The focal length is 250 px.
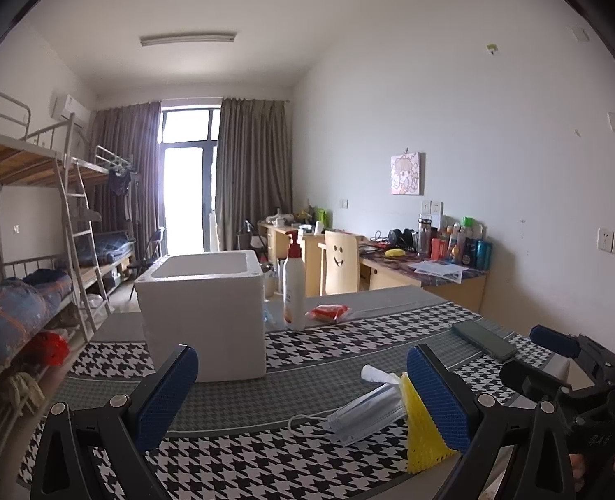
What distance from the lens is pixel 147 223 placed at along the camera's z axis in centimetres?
322.2

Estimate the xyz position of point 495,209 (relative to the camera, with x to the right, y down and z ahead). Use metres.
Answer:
(0.979, -0.235, 1.051)

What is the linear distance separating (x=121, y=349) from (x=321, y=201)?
111.83 inches

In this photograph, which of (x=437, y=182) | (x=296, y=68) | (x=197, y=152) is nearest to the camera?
(x=437, y=182)

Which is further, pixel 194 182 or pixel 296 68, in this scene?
pixel 194 182

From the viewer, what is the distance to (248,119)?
359.2 centimetres

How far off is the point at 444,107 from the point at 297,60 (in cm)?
263.1

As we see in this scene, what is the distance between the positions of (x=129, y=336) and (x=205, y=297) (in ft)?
0.96

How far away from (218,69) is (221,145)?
4.089ft

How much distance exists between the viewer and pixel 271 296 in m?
2.74

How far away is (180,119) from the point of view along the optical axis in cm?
334.2

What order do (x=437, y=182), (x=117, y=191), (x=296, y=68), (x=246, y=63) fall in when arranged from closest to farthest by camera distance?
(x=437, y=182), (x=117, y=191), (x=246, y=63), (x=296, y=68)

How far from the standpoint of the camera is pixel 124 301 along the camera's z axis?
2.29 meters

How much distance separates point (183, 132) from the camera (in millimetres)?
3404

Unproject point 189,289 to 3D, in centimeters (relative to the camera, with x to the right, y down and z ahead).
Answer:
(-14.5, 4.7, 28.5)

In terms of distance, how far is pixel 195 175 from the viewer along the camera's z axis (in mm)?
3599

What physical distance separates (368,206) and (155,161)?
3.12m

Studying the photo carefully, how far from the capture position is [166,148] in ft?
10.90

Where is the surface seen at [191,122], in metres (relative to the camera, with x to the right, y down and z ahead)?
(-1.836, -2.116, 3.426)

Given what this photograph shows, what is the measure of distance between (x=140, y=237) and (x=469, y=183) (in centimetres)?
390.2

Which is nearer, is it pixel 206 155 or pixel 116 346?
pixel 116 346

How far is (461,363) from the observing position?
1.177 feet

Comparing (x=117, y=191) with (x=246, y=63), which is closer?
(x=117, y=191)
